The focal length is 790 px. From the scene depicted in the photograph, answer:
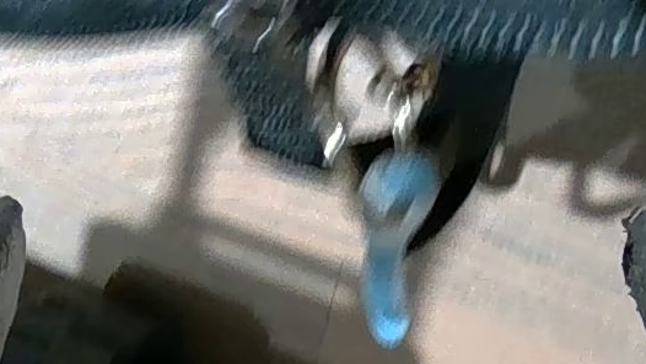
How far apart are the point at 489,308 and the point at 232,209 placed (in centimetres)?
11.4

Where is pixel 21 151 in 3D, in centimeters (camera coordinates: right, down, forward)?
(-14.2, -1.4, 36.8)

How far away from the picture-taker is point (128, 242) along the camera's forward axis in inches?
14.50

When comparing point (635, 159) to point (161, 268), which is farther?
point (161, 268)

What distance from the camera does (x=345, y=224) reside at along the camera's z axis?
32.4 cm

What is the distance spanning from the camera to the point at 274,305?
1.163 ft

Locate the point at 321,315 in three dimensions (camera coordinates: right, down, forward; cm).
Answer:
(-0.1, 5.9, 34.7)

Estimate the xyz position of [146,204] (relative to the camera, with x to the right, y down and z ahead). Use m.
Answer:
(-0.080, 0.011, 0.355)

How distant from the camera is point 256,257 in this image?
34.6 centimetres

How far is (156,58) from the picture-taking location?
32.0 centimetres

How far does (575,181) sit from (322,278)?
11.2 centimetres

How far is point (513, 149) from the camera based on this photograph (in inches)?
11.23

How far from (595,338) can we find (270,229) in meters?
0.14

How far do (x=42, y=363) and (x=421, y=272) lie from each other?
15.4 centimetres

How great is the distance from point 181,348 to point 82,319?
7.6 centimetres

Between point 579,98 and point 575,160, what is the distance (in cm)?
2.2

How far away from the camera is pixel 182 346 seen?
0.38 meters

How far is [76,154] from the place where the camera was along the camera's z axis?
1.170 ft

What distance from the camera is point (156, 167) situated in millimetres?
344
